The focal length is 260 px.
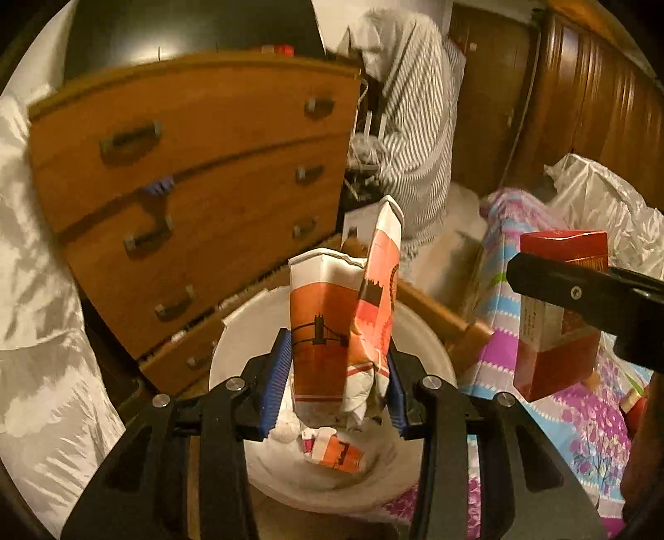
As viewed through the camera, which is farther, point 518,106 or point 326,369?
point 518,106

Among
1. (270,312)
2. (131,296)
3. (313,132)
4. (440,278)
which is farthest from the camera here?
(440,278)

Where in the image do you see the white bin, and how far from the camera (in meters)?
(431, 353), 0.254 meters

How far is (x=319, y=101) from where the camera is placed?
50.0 centimetres

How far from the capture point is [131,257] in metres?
0.35

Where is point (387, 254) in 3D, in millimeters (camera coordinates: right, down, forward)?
(21, -8, 97)

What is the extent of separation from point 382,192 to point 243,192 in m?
0.63

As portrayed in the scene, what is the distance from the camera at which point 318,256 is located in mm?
106

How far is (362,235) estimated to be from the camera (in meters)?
1.04

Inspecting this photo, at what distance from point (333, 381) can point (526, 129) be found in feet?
7.53

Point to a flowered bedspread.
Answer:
(581,415)

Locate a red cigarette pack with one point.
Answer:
[556,315]

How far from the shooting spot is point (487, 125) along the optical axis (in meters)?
1.80

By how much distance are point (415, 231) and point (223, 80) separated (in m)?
1.17

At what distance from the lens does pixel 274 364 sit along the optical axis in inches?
3.43

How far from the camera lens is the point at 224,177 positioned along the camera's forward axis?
0.44 meters

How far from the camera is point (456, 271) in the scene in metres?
1.26

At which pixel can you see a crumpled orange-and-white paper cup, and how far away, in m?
(332,315), 0.105 m

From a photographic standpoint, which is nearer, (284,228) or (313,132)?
(313,132)

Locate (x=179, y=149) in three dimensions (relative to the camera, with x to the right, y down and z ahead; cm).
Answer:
(-25.6, -20.8, 32.4)

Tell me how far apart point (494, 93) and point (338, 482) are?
281.9 centimetres
